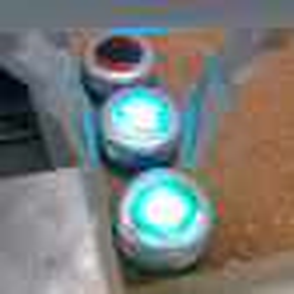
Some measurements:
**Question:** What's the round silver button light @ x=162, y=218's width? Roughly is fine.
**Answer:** 6 centimetres

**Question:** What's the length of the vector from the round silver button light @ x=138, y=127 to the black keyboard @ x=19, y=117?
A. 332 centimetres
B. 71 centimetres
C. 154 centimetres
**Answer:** C

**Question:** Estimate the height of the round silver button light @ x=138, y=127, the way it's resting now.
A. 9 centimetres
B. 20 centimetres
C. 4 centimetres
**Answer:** C

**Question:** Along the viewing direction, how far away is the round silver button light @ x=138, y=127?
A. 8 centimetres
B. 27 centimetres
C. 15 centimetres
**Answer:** B

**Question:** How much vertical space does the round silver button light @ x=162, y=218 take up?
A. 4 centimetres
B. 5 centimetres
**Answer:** A

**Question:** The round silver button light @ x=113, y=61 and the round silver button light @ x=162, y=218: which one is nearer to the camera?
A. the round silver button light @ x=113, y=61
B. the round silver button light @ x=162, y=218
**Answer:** B

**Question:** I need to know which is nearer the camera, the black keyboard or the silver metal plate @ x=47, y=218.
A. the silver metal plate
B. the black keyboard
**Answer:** A

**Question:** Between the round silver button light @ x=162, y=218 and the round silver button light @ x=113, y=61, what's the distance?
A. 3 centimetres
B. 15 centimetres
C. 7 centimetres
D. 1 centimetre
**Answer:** B

